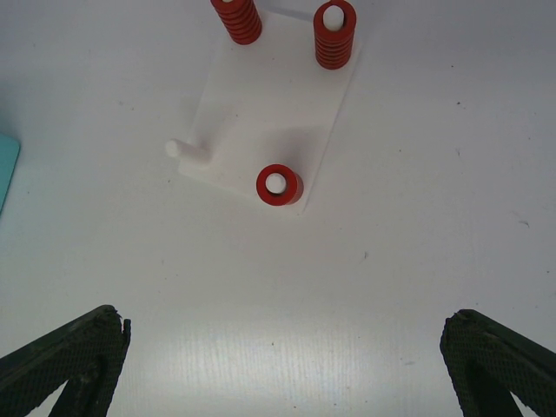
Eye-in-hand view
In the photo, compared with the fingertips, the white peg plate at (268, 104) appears higher.
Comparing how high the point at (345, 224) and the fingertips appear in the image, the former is higher.
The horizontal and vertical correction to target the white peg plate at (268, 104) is 10 millimeters left and 22 millimeters up.
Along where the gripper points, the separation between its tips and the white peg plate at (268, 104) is 241 millimeters.
